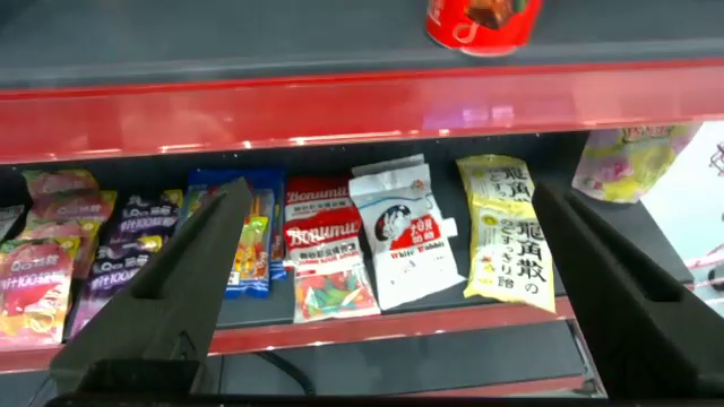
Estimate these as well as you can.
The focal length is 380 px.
the white packet at x=415, y=269 real-world length (millimetres): 209
the white packet at x=415, y=269 real width (millimetres): 121
